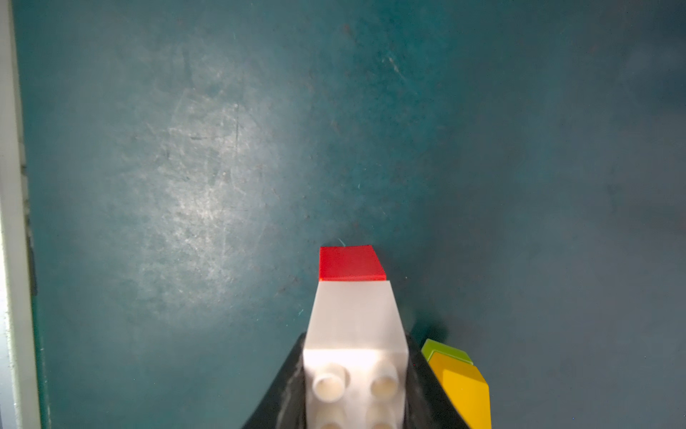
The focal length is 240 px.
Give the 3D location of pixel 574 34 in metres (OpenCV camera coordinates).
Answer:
(0.142, -0.102, 0.148)

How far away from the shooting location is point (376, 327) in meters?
0.081

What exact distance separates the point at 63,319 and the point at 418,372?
0.193 meters

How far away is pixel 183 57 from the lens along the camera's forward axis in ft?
0.397

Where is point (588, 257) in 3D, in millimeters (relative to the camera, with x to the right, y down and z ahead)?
(185, 32, 182)

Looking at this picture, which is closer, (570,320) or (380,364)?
(380,364)

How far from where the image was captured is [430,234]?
0.520 feet

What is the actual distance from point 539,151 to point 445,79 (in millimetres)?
80

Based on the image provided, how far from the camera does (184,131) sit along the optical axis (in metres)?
0.127

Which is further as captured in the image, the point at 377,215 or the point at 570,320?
the point at 570,320

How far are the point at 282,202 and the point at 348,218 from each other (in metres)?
0.041

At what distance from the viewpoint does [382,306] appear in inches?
3.59

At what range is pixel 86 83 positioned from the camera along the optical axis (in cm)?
11.8

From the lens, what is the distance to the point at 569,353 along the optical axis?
7.75 inches

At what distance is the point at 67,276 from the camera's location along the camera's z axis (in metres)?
0.133

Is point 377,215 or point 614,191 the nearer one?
point 377,215

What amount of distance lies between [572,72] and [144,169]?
260 millimetres

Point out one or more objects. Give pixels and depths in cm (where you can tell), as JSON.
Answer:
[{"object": "red plastic brick", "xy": [349, 264]}, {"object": "white studded plastic brick", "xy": [356, 334], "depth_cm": 7.8}]
